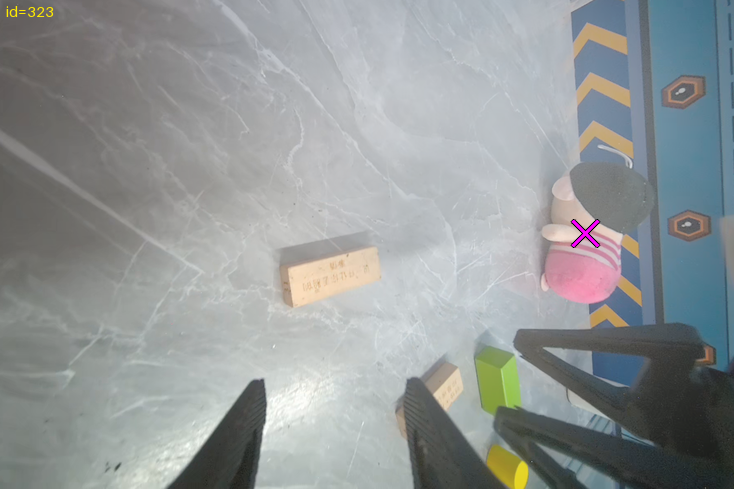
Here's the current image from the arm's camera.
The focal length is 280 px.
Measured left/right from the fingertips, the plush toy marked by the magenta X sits 32.5 centimeters right.
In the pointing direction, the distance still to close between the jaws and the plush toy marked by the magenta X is 25.6 centimeters.
